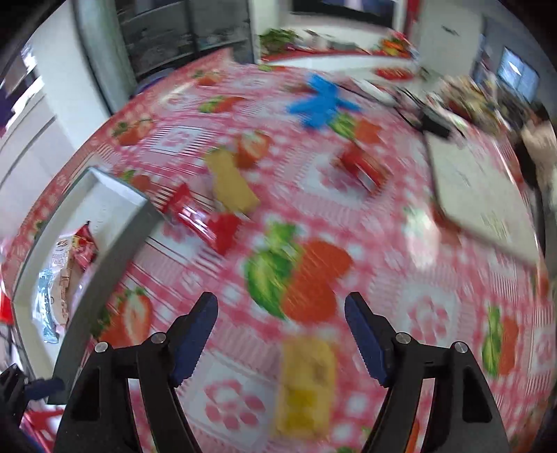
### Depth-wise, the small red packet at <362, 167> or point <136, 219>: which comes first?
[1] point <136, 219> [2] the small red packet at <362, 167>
1

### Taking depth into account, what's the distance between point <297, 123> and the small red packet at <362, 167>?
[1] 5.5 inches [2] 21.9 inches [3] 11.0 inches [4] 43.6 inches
1

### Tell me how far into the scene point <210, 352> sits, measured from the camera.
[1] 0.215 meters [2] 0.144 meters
2

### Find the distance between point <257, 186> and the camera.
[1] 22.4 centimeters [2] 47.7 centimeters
1

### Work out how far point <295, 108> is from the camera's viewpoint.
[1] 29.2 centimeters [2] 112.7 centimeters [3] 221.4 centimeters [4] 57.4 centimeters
1

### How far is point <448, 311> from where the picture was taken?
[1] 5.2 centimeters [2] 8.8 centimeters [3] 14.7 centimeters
3

